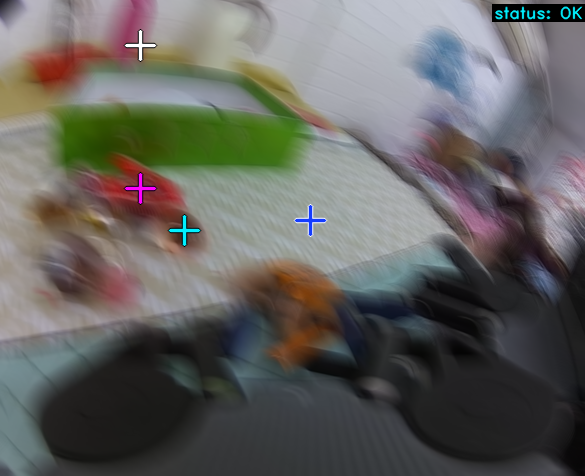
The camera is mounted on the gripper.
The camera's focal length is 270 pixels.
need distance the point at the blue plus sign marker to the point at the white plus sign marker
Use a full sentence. distance from the point at the blue plus sign marker to the point at the white plus sign marker is roughly 638 mm
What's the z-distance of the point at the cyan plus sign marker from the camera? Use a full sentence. Relative to the camera, the point at the cyan plus sign marker sits at a depth of 188 mm.
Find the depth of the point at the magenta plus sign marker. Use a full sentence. The depth of the point at the magenta plus sign marker is 179 mm.
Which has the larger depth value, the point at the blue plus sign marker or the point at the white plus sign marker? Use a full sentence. Between the point at the blue plus sign marker and the point at the white plus sign marker, the object deeper in the scene is the point at the white plus sign marker.
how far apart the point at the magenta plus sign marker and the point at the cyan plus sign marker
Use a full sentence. Between the point at the magenta plus sign marker and the point at the cyan plus sign marker, the distance is 49 mm.
